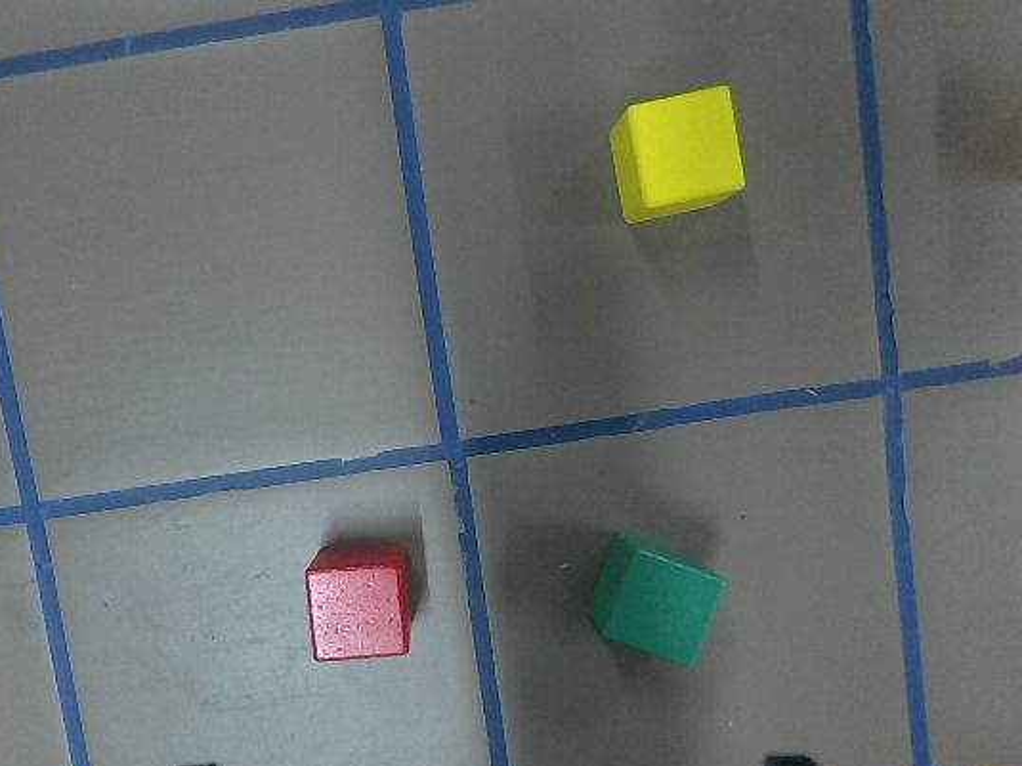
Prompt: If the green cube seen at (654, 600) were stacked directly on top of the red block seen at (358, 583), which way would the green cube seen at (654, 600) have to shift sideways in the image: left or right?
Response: Left

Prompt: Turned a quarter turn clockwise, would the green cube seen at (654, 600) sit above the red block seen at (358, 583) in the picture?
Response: No

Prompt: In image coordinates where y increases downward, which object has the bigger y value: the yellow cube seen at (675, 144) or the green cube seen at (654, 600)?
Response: The green cube

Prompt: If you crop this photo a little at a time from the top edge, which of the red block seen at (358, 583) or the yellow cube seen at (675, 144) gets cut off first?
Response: The yellow cube

